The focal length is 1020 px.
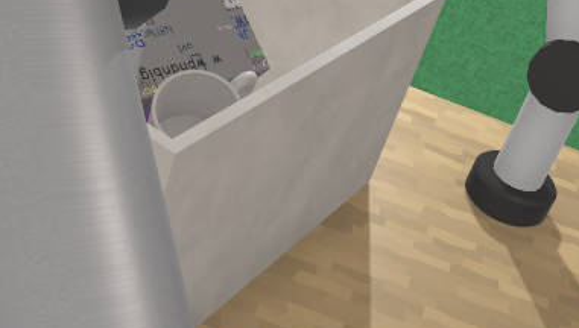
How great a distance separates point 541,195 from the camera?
1.03m

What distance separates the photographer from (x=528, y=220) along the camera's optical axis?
1029 millimetres

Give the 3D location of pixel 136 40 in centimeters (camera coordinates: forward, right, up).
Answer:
(86.8, -12.9, 10.4)

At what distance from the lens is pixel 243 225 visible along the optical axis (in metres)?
0.77

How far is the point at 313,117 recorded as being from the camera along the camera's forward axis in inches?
30.28

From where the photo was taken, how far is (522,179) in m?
1.02

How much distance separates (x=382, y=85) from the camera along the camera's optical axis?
880 millimetres

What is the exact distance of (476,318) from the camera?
90.3cm

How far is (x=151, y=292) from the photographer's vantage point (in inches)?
12.37

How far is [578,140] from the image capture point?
1.47 metres
